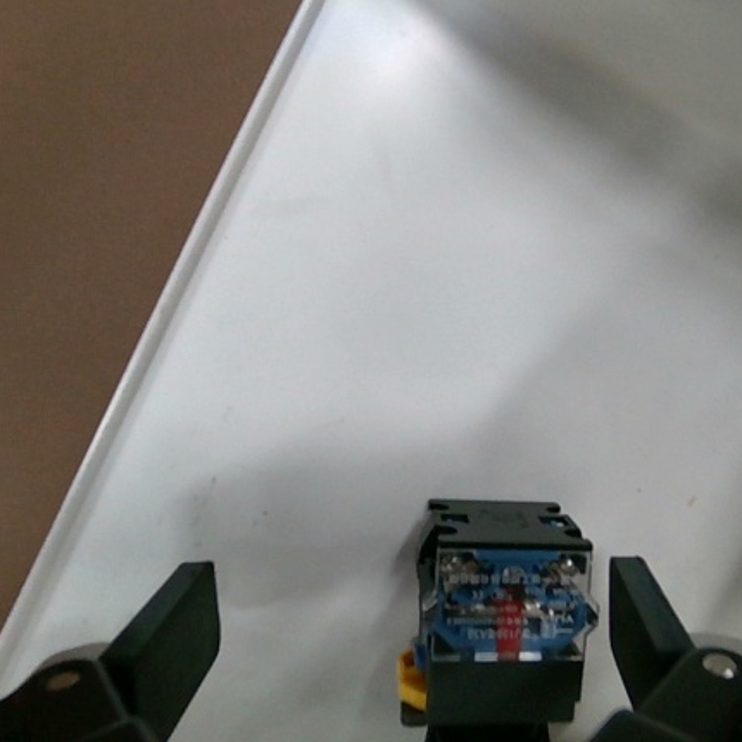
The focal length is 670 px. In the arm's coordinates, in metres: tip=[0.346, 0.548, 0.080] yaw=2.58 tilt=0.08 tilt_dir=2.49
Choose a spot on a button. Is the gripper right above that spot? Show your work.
Button: pixel (509, 611)
Where the gripper would land: (413, 573)
Error right in the picture ≈ 0.019 m
Error up in the picture ≈ 0.005 m (as if seen from straight overhead; perspective puts the point's pixel below the landing spot)
Picture right, in the arm's axes = (cos(yaw), sin(yaw)) = (cos(2.58), sin(2.58)) = (-0.846, 0.533)
Picture up, in the arm's axes = (-sin(yaw), cos(yaw)) = (-0.533, -0.846)
Move = error right · picture right + error up · picture up = 0.019 · (-0.846, 0.533) + 0.005 · (-0.533, -0.846) = (-0.019, 0.006) m
Target = tip + move = (0.346, 0.548) + (-0.019, 0.006) = (0.327, 0.554) m
Length of the move = √((-0.019)² + 0.006²) = 0.01992 m
Lined up (within 0.02 m)? 0.01992 < 0.02, so yes
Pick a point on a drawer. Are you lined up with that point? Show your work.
Drawer: pixel (471, 259)
Where the gripper would land: (413, 573)
Error right in the picture ≈ 0.016 m
Error up in the picture ≈ 0.076 m
Picture right, in the arm's axes = (cos(yaw), sin(yaw)) = (cos(2.58), sin(2.58)) = (-0.846, 0.533)
Picture up, in the arm's axes = (-sin(yaw), cos(yaw)) = (-0.533, -0.846)
Move = error right · picture right + error up · picture up = 0.016 · (-0.846, 0.533) + 0.076 · (-0.533, -0.846) = (-0.054, -0.056) m
Target = tip + move = (0.346, 0.548) + (-0.054, -0.056) = (0.292, 0.492) m
Length of the move = √((-0.054)² + (-0.056)²) = 0.078 m
Lined up (within 0.02 m)? 0.078 ≥ 0.02, so no
